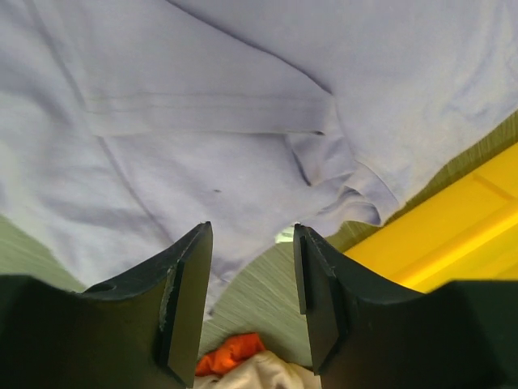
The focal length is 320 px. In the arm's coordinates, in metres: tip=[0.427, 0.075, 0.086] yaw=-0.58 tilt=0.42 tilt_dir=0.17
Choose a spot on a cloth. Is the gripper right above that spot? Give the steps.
Cloth: at (159, 117)
Going straight down, the gripper lands at: (222, 165)
Gap right in the picture ≈ -0.034 m
Gap up in the picture ≈ 0.037 m
Picture right, in the arm's axes = (cos(yaw), sin(yaw)) = (cos(-0.58), sin(-0.58)) = (0.836, -0.548)
Picture up, in the arm's axes = (-sin(yaw), cos(yaw)) = (0.548, 0.836)
Move = gap right × picture right + gap up × picture up = -0.034 × (0.836, -0.548) + 0.037 × (0.548, 0.836) = (-0.008, 0.050) m
Target = tip + move = (0.427, 0.075) + (-0.008, 0.050) = (0.419, 0.125) m
Length of the move = √((-0.008)² + 0.050²) = 0.051 m
Lined up (within 0.02 m)? 0.051 ≥ 0.02, so no
